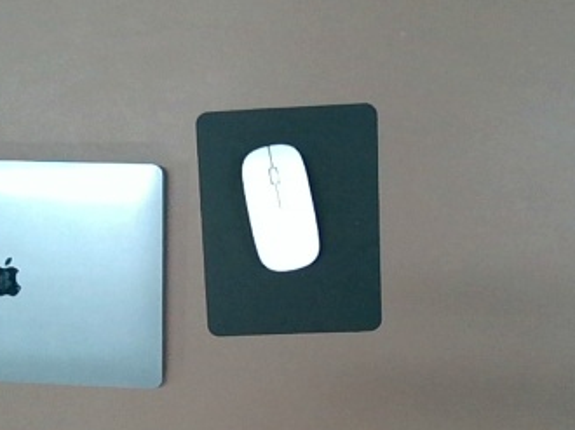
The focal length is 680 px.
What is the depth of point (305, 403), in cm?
65.4
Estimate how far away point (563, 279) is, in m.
0.624
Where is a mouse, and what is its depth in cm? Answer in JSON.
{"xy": [274, 171], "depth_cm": 60.0}
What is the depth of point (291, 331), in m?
0.643
